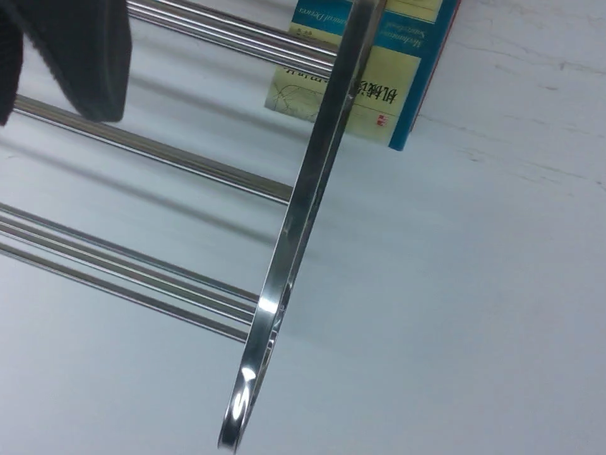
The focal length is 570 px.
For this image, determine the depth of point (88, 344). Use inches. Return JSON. {"answer_in": 21.9}
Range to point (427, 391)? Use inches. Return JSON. {"answer_in": 21.6}
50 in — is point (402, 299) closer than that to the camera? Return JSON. {"answer": true}
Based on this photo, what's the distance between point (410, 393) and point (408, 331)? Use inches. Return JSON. {"answer_in": 2.5}
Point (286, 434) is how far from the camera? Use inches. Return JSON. {"answer_in": 22.5}
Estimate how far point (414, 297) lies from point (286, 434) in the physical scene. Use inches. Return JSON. {"answer_in": 7.5}
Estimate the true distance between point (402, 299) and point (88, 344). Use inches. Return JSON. {"answer_in": 12.2}
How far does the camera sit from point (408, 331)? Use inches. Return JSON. {"answer_in": 21.1}
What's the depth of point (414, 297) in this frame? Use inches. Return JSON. {"answer_in": 20.7}
